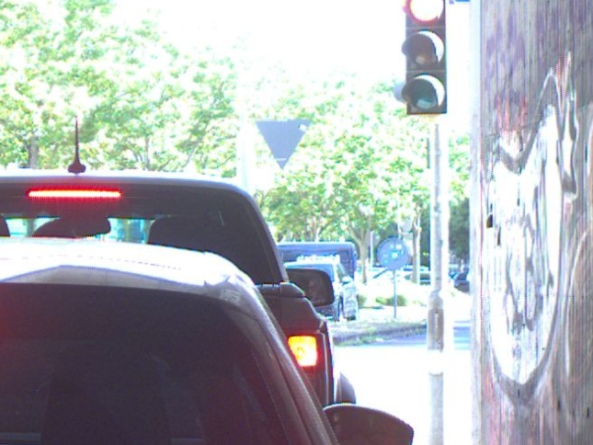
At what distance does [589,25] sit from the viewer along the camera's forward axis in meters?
12.8

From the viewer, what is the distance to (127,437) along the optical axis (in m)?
4.63

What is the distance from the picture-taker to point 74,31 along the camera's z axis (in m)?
68.7

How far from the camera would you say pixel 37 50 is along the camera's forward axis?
65.3 metres

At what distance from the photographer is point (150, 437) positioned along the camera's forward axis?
4641 millimetres

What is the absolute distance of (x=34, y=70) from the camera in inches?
2646

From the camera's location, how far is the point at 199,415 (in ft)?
15.3

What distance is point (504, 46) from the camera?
51.4 ft

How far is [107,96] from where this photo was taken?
78.1 meters
